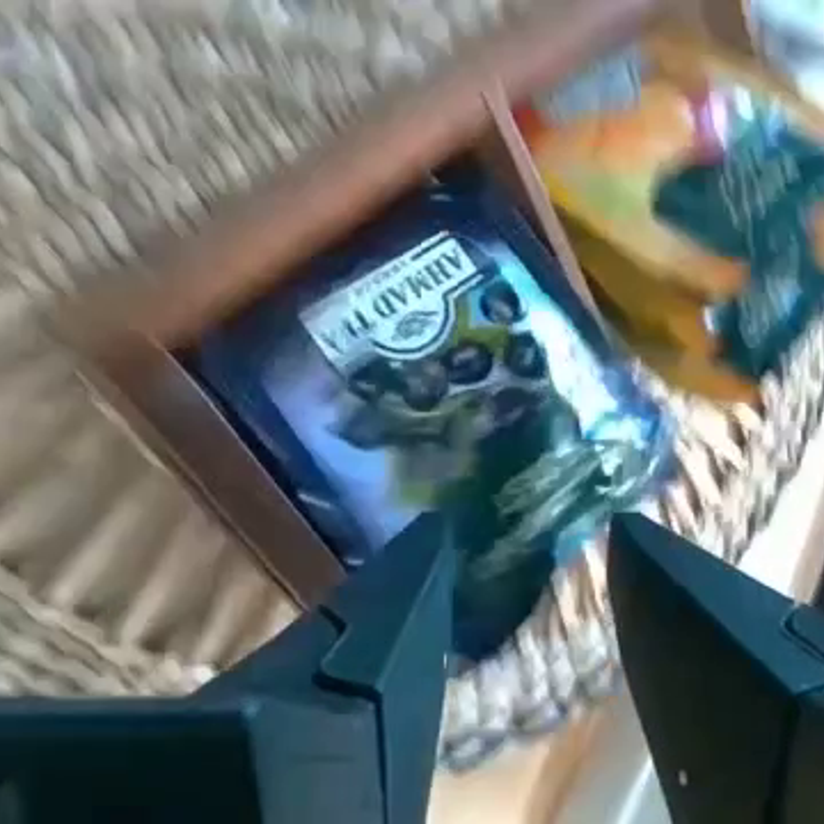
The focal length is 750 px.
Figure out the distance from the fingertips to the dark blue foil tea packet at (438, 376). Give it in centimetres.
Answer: Approximately 3.8 centimetres.
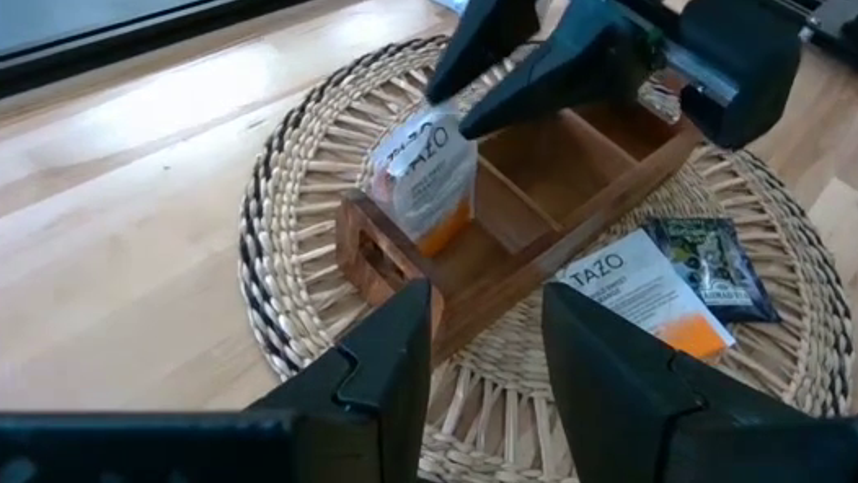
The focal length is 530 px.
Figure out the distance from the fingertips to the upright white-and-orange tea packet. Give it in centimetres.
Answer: Approximately 15.1 centimetres.
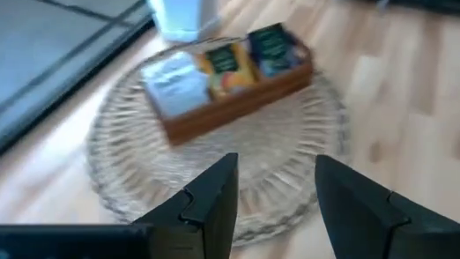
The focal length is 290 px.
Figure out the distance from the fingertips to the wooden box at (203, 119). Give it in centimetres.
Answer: Approximately 29.1 centimetres.
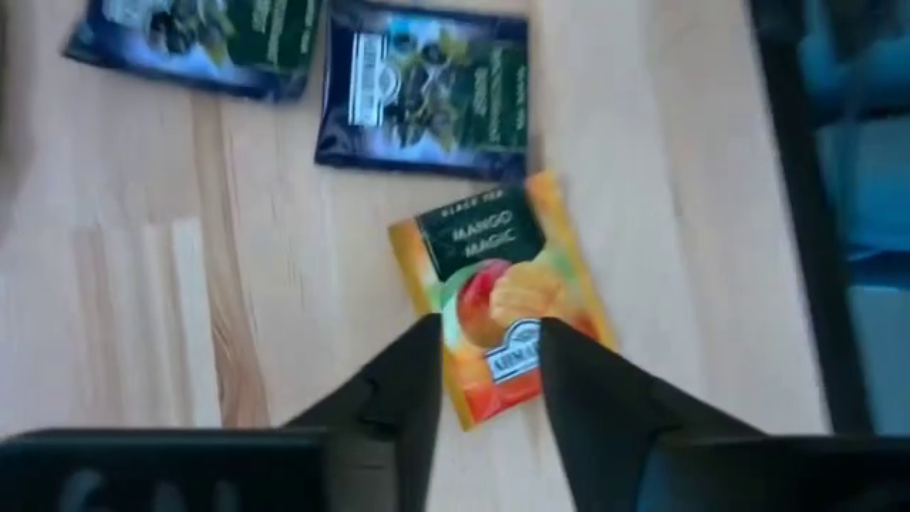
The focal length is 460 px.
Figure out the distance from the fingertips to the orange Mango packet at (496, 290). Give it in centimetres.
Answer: Approximately 5.1 centimetres.
